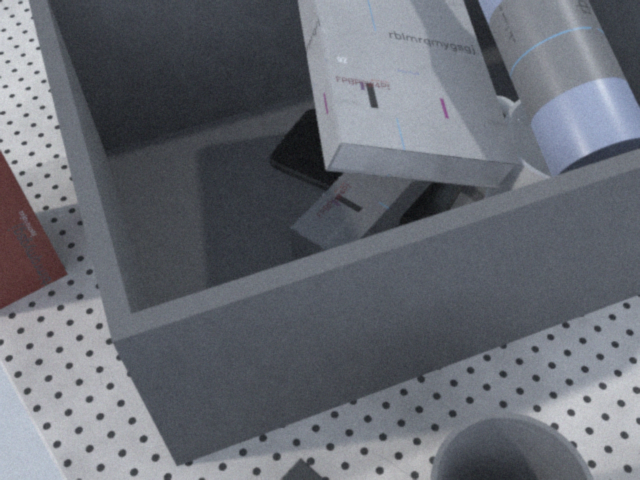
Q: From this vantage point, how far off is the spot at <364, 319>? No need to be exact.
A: 41 centimeters
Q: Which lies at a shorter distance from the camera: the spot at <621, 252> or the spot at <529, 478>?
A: The spot at <529, 478>
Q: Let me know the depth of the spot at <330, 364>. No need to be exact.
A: 44 centimeters
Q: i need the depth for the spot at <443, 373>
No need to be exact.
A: 51 centimeters
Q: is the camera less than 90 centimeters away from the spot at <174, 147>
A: Yes
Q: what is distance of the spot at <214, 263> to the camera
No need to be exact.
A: 57 centimeters
